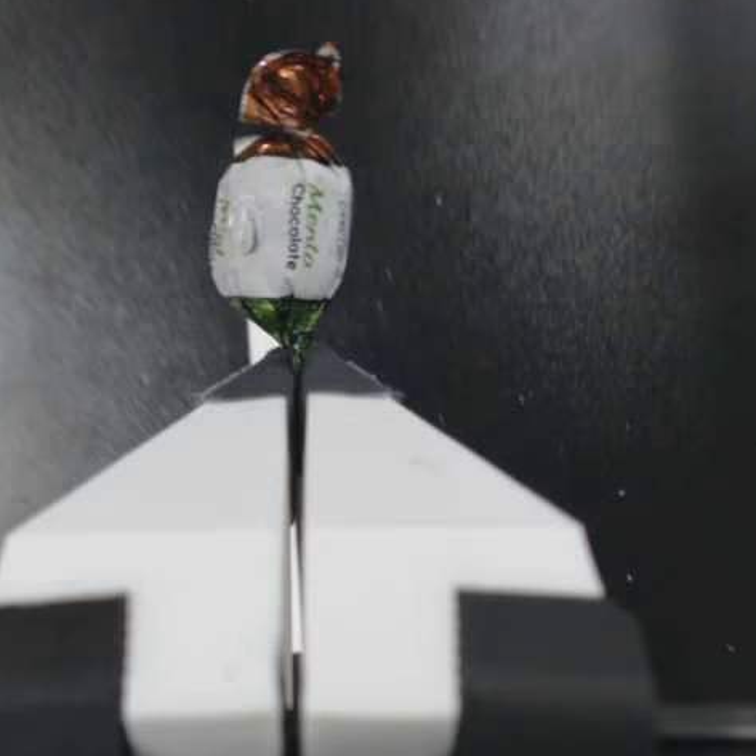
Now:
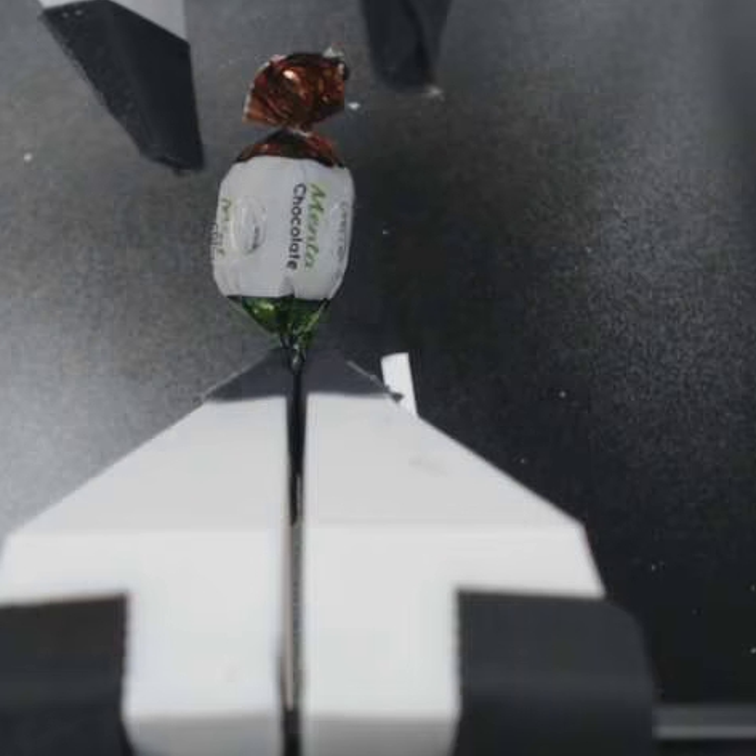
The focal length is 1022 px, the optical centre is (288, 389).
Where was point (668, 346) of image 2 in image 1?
[562, 155]
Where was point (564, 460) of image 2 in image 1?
[436, 276]
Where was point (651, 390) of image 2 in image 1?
[538, 203]
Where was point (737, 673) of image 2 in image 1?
[603, 518]
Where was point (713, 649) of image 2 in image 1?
[580, 491]
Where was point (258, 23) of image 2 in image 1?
out of view
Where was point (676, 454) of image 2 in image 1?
[560, 276]
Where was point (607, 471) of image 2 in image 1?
[483, 291]
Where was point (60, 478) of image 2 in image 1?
out of view
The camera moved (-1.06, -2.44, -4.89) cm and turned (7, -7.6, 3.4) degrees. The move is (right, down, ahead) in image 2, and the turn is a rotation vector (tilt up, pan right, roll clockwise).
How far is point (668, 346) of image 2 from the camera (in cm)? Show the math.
Same point in image 1: (562, 155)
Lens distortion: small
With the camera's turn undone = (562, 155) rotated by (-7, 7.6, -3.4) degrees = (695, 256)
Parallax in y = 256 − 346 = -90 px
Pixels from centre = 256 − 389 = -133 px
Depth = (focal length × move down − pixels from centre × move ahead) ÷ parallax = (1022 × (-2.44) − (-133) × (-4.89)) ÷ (-90) = (-2493.68 − 650.37) ÷ (-90) = -3144.05 ÷ (-90) = 34.9 cm
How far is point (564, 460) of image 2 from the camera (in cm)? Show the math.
Same point in image 1: (436, 276)
Lens distortion: small
With the camera's turn undone = (436, 276) rotated by (-7, 7.6, -3.4) degrees = (573, 387)
Parallax in y = 387 − 460 = -73 px
Pixels from centre = 387 − 389 = -2 px
Depth = (focal length × move down − pixels from centre × move ahead) ÷ parallax = (1022 × (-2.44) − (-2) × (-4.89)) ÷ (-73) = (-2493.68 − 9.78) ÷ (-73) = -2503.46 ÷ (-73) = 34.3 cm
